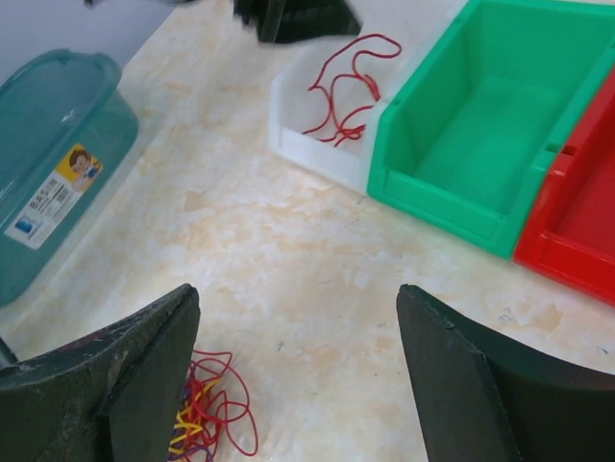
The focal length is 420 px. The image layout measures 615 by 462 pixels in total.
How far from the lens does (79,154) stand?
1.569 feet

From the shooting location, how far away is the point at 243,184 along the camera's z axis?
44.2 cm

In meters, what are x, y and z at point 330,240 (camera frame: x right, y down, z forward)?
(0.020, 0.008, 0.369)

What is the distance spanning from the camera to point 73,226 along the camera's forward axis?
1.675 feet

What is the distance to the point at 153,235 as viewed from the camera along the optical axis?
459mm

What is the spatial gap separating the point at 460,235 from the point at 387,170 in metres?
0.074

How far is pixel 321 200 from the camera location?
0.393m

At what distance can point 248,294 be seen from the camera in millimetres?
375

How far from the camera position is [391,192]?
32.6cm

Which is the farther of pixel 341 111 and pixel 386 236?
pixel 341 111

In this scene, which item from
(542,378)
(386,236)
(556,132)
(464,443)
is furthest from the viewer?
(386,236)

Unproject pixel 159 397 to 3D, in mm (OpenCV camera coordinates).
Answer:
(-39, 43, 108)

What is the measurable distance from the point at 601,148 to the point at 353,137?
0.205 metres

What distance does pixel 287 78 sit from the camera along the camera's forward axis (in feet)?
1.235

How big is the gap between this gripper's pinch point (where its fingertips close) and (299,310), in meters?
0.205

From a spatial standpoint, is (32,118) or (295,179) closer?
(295,179)

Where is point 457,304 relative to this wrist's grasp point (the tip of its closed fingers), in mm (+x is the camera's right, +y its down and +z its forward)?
(113, 32, 153)

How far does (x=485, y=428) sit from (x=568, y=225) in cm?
27.0

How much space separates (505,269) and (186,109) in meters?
0.432

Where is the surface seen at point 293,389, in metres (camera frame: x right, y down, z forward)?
(-0.011, 0.122, 0.318)

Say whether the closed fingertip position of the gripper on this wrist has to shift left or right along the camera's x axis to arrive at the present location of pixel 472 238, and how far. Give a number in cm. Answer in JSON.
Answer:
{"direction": "right", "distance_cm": 11.9}

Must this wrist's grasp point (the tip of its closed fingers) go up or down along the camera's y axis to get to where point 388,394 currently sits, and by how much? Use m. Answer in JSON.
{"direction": "down", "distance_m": 0.093}

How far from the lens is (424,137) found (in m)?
0.351

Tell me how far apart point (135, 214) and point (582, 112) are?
441mm

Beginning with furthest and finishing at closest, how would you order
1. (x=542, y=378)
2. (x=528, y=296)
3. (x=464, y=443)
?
(x=528, y=296)
(x=464, y=443)
(x=542, y=378)

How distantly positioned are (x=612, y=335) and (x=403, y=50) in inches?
12.85

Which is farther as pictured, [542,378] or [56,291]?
[56,291]
